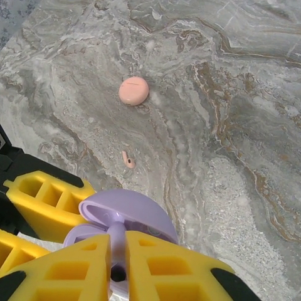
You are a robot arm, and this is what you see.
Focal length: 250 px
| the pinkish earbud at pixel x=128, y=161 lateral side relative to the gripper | Right. |
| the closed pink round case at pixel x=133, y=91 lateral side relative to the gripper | Right. |
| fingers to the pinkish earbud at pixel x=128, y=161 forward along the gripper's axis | 26 centimetres. |
